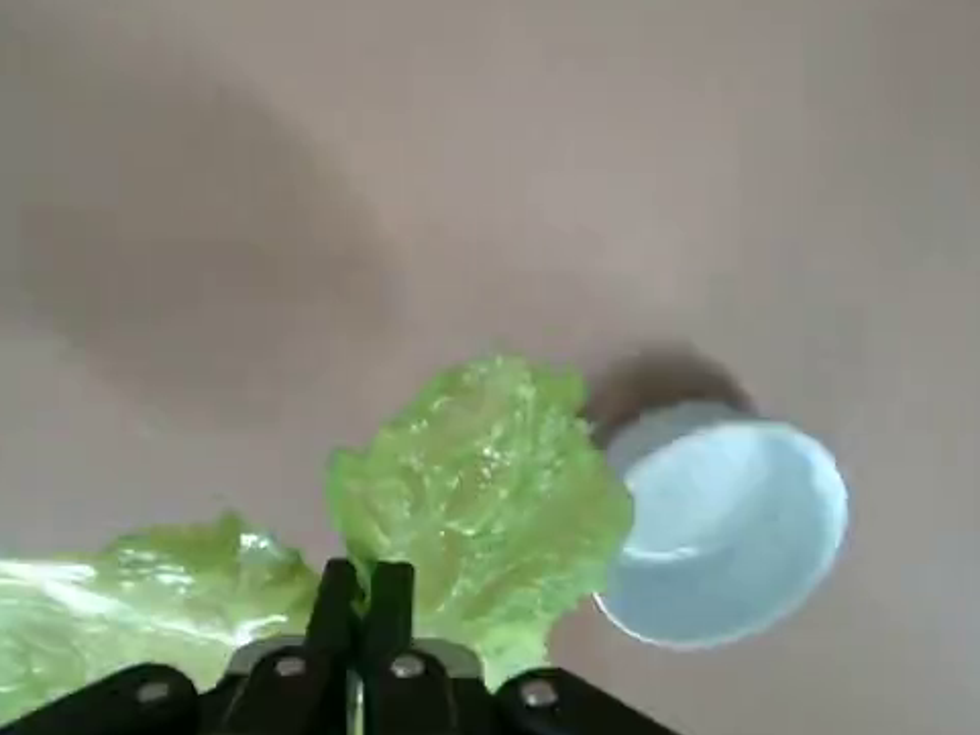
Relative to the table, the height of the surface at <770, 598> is 0.040 m.
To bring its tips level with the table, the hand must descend 0.193 m.
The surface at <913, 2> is 0.000 m above the table.
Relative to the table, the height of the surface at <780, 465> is 0.020 m.
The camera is 0.316 m above the table.
